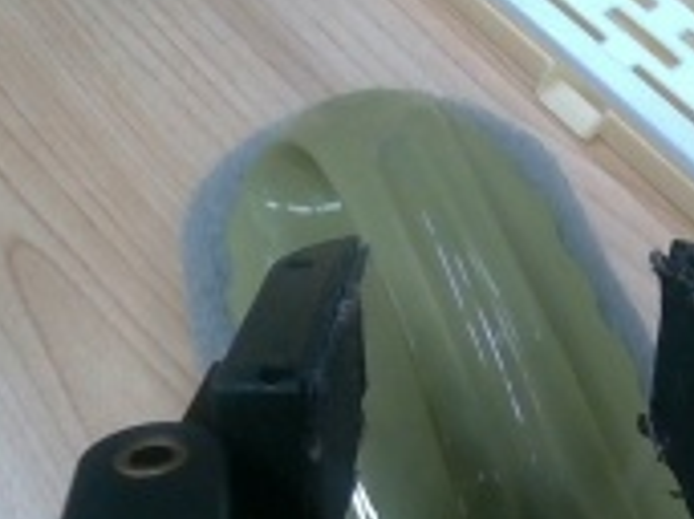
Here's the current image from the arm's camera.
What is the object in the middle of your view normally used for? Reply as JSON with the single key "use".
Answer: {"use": "scrubbing surfaces clean"}
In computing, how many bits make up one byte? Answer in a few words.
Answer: Eight bits
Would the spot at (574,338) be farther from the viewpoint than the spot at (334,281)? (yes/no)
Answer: Yes
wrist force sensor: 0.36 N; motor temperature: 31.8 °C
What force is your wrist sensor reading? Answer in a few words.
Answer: 0.36 N
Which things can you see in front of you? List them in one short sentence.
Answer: I can see a green-handled scrubber with a grey pad, part of a cream-coloured slotted rack or basket, a wood-grain surface and my black gripper jaws.
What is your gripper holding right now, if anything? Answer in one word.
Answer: Nothing
